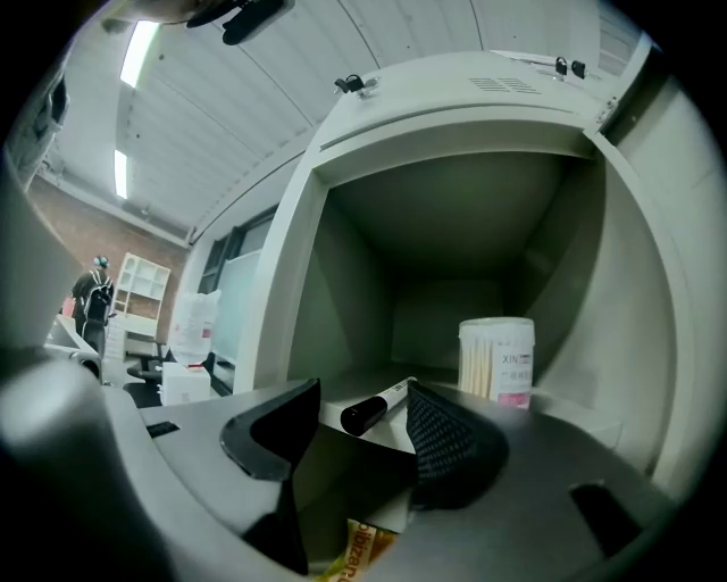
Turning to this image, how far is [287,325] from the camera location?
0.120 m

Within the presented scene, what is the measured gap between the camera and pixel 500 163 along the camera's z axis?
0.117 m

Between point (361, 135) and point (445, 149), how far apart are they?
0.076m

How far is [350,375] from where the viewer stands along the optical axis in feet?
0.813

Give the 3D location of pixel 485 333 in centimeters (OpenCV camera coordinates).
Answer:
(7.9, 2.6, 9.6)

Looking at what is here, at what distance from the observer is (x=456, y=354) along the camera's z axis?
0.383 m

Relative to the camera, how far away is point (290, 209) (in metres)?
0.131

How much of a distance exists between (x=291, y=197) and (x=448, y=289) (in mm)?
420

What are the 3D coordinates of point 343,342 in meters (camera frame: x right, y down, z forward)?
(-0.029, 0.071, 0.242)

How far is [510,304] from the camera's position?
31.3cm

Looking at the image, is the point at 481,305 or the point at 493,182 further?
the point at 481,305

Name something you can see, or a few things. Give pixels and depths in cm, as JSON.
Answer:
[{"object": "swab tub", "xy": [496, 363], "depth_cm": 8.4}, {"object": "marker", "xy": [392, 395], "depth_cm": 12.1}]

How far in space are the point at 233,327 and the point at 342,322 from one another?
1.883 metres

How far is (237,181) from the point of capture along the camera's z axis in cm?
160.2

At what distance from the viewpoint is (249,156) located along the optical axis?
1302 mm

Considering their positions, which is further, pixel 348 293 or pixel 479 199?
pixel 348 293

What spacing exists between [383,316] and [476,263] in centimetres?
23.7

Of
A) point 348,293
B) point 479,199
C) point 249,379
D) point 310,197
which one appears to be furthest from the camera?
point 348,293
